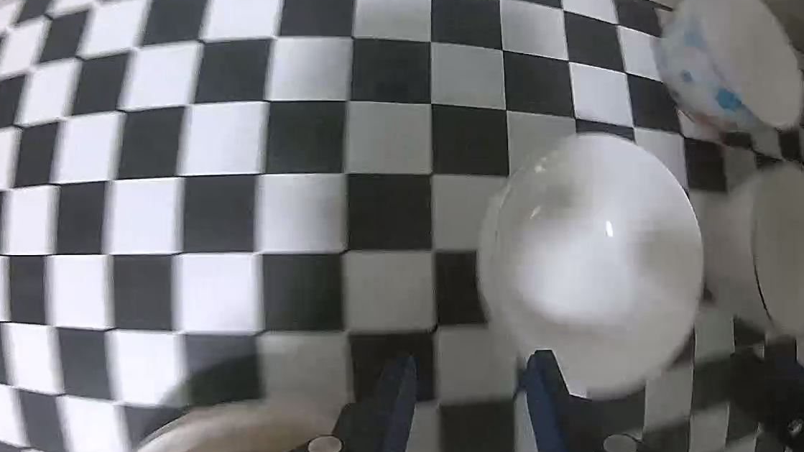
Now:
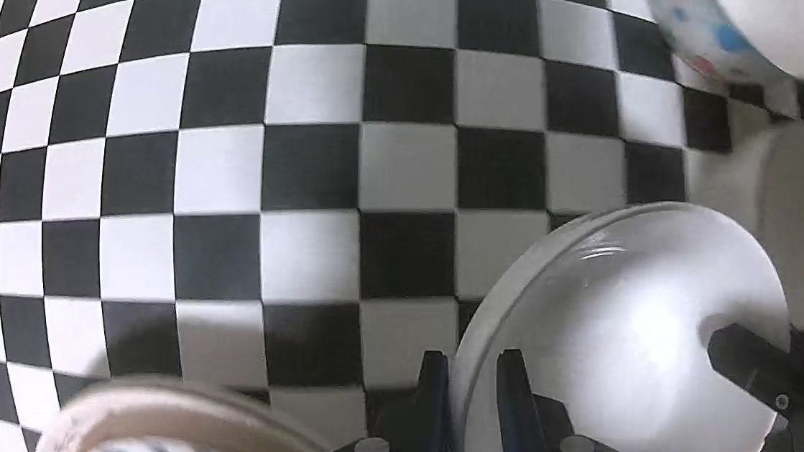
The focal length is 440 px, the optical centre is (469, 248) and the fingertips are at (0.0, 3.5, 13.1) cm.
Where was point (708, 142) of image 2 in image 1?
[708, 184]
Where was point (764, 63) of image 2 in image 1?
[754, 118]
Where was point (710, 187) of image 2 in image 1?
[711, 221]
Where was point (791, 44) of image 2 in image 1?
[777, 100]
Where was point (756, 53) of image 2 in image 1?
[748, 111]
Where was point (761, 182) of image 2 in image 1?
[756, 221]
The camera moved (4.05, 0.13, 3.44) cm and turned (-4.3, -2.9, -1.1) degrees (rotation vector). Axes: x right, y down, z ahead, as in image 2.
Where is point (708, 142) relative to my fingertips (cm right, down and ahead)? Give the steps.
In image 1: (708, 184)
Lens distortion: noticeable, but triangulation still works here
Corrected for the turn = (708, 184) rotated by (4.3, 2.9, 1.1) degrees = (743, 152)
Disparity in x = 743 - 708 = 35 px
Pixels from centre = 743 - 469 = 274 px
Depth = (focal length × move right - pixels from centre × move ahead) / disparity = (440 × 4.05 - 274 × 3.44) / 35 = (1782 - 942.56) / 35 = 839.44 / 35 = 24.0 cm
Right of the camera ≈ 14.9 cm
Down from the camera ≈ -6.6 cm
Offset = (right, down, depth) - fingertips = (14.9, -6.6, 24.0) - (0.0, 3.5, 13.1) = (14.9, -10.1, 10.9) cm
Between the fingers? no
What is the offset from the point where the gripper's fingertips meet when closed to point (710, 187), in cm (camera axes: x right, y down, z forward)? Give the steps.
In image 1: (711, 221)
Lens distortion: too large to triangulate
Depth by eye ≈ 23.6 cm
Right of the camera ≈ 14.6 cm
Down from the camera ≈ -3.7 cm
Offset = (right, down, depth) - fingertips = (14.6, -3.7, 23.6) - (0.0, 3.5, 13.1) = (14.6, -7.2, 10.5) cm
Between the fingers? no
